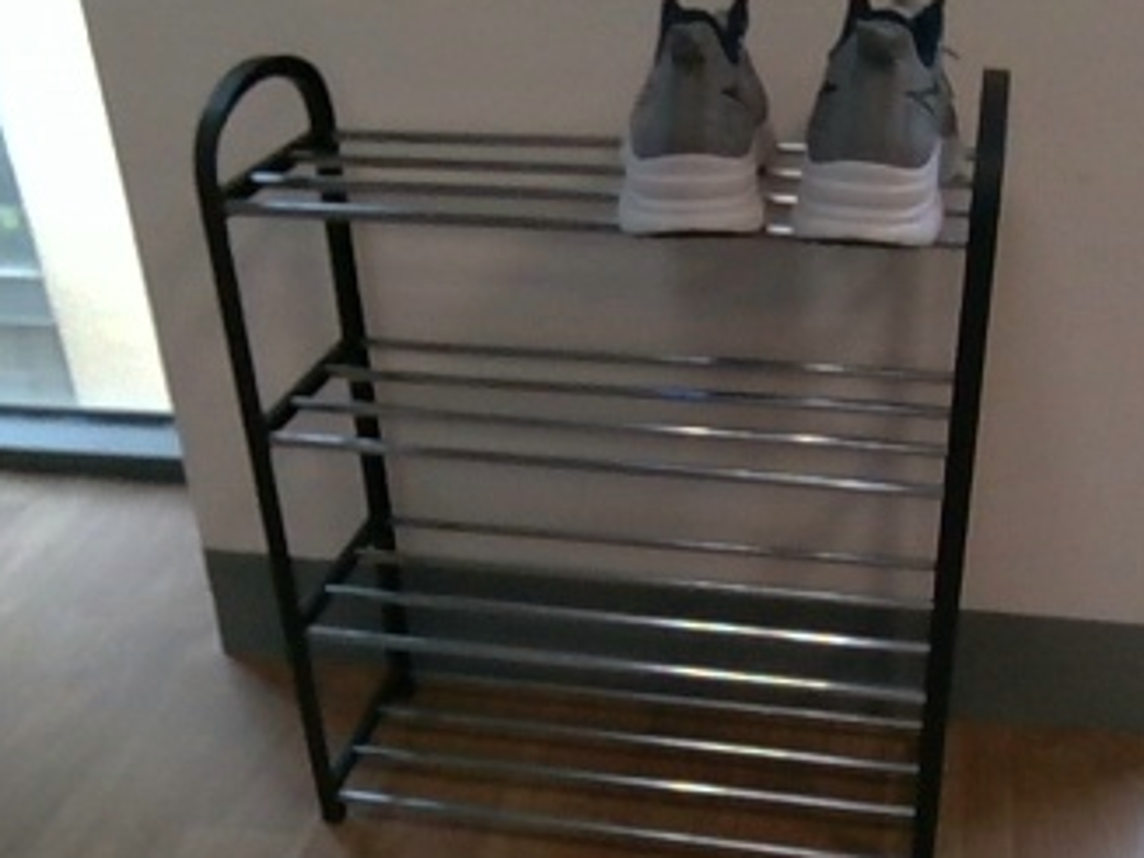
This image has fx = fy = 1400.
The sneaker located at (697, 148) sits 30.2 inches from the camera.
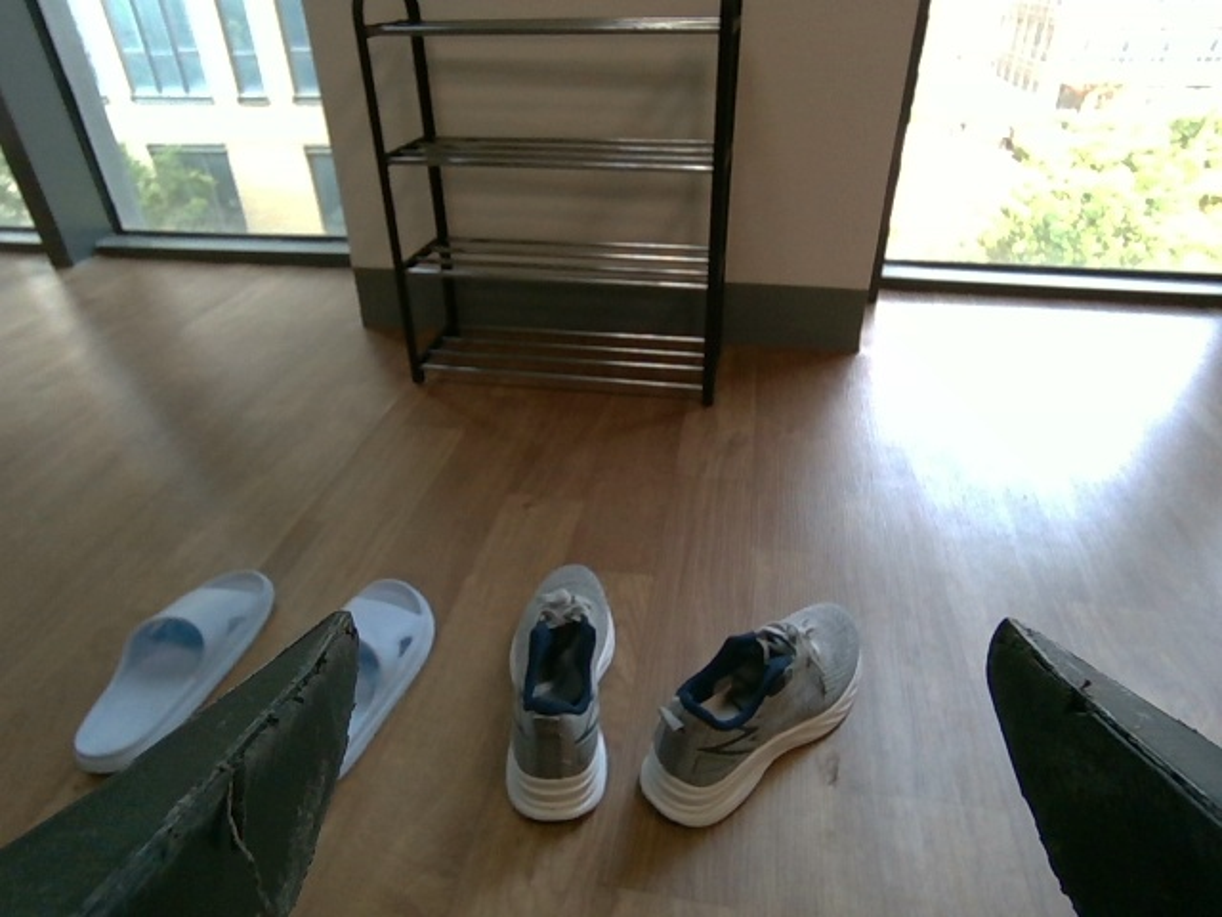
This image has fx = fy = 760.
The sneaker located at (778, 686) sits 24.4 inches from the camera.
